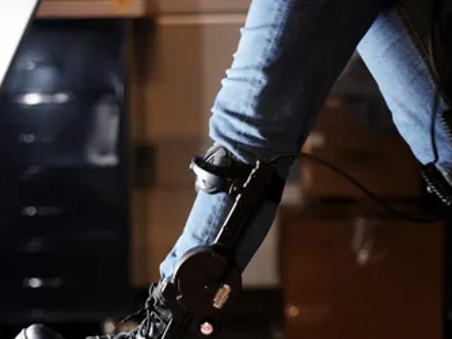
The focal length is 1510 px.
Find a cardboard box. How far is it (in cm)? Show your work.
Pixel: (360, 280)
Edge pixels: (281, 255), (443, 305)
Span in the image = √((443 − 281)² + (305 − 255)²) = 170 px
True span ≈ 53.7 cm
Depth = focal length × true span / span in the image = 1510 × 53.7 / 170 = 477.0 cm
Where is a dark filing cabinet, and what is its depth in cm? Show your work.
Pixel: (50, 185)
Edge pixels: (26, 323), (78, 22)
Span in the image = √((78 − 26)² + (323 − 22)²) = 305 px
True span ≈ 99.4 cm
Depth = focal length × true span / span in the image = 1510 × 99.4 / 305 = 492.1 cm
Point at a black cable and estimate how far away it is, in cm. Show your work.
Pixel: (360, 187)
Edge pixels: (277, 155), (437, 221)
Span in the image = √((437 − 277)² + (221 − 155)²) = 173 px
True span ≈ 27.7 cm
Depth = focal length × true span / span in the image = 1510 × 27.7 / 173 = 241.8 cm
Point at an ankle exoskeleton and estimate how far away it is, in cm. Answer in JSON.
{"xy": [205, 270], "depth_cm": 232.2}
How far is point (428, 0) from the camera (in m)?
2.453
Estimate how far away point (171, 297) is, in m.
2.347
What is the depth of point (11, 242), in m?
4.906
